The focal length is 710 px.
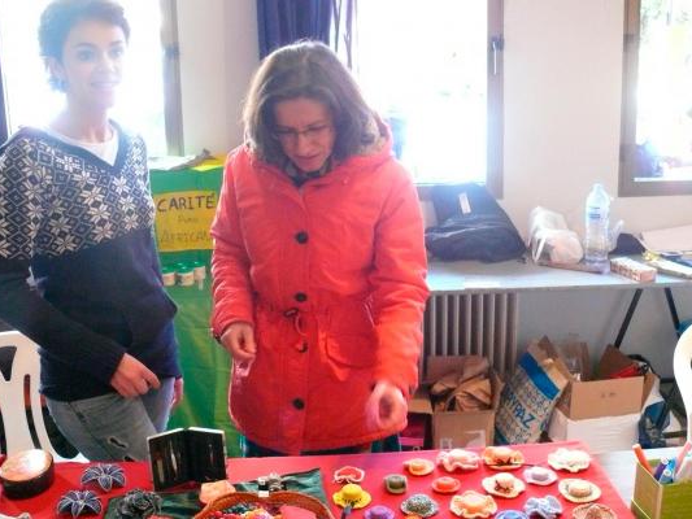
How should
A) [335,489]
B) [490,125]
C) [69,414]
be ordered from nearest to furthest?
[335,489], [69,414], [490,125]

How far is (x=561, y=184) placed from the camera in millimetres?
2941

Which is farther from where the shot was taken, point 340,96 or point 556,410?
point 556,410

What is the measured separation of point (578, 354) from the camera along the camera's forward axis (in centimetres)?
290

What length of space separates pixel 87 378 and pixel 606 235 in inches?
82.9

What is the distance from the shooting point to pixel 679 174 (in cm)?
303

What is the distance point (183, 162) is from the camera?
2.49 metres

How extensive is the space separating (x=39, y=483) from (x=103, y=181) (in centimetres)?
53

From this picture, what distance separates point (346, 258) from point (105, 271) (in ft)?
1.44

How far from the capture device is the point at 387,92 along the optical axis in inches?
116

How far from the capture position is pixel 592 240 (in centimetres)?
273

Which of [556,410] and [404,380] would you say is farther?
[556,410]

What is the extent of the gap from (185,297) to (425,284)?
1281 millimetres

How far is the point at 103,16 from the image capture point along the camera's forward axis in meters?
1.29

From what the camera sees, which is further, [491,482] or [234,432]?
[234,432]

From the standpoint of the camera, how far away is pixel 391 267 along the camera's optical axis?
1.26 meters

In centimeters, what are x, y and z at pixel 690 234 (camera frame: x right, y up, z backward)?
(141, 10, -289)

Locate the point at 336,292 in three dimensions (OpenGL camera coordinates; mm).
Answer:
(-16, -60, -1284)

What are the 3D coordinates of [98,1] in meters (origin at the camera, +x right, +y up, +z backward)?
(-0.45, 0.46, -1.28)

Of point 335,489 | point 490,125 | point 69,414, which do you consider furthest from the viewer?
point 490,125

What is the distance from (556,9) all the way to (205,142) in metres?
1.49

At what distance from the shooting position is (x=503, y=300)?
9.19 feet

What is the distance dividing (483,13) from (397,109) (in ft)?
1.70
